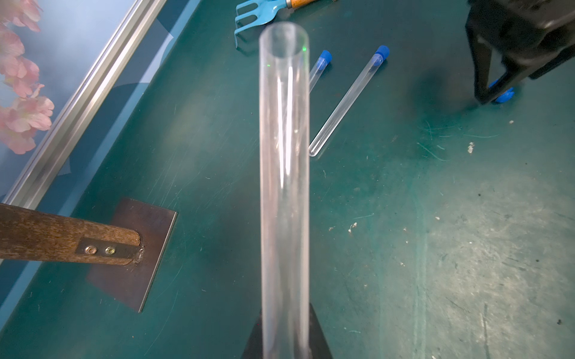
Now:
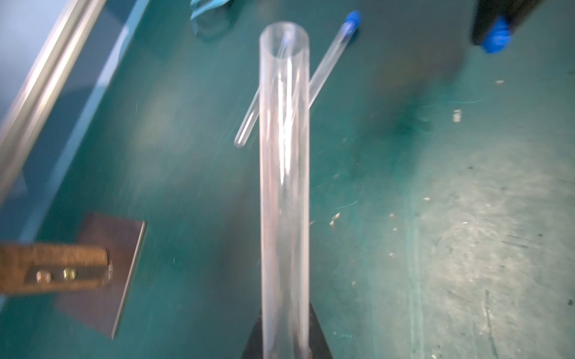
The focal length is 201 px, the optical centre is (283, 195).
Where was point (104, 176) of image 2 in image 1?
[140, 166]
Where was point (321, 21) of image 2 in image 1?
[352, 50]
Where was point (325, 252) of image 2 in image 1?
[341, 255]
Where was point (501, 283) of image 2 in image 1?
[499, 299]
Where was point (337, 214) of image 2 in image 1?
[355, 223]
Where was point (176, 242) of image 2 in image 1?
[204, 233]
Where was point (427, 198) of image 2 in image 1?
[438, 218]
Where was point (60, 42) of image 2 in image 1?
[117, 44]
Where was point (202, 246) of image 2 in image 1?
[228, 238]
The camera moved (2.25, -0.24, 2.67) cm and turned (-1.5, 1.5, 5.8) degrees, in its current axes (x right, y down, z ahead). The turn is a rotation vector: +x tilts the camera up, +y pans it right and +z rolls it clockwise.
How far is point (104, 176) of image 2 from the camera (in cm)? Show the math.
In image 1: (140, 166)
Lens distortion: small
Corrected for the turn = (140, 166) rotated by (1.5, -1.5, -5.8) degrees = (129, 175)
Parallax in x = 129 - 104 = 25 px
Pixels from centre = 129 - 283 = -154 px
Depth = (focal length · move right - pixels from centre · move ahead) / parallax = (201 · 2.25 - (-154) · 2.67) / 25 = (452.25 - (-411.18)) / 25 = 863.43 / 25 = 34.5 cm
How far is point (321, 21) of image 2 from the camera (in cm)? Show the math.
In image 1: (352, 50)
Lens distortion: small, but non-square pixels can throw off triangulation
Estimated depth ≈ 25.9 cm
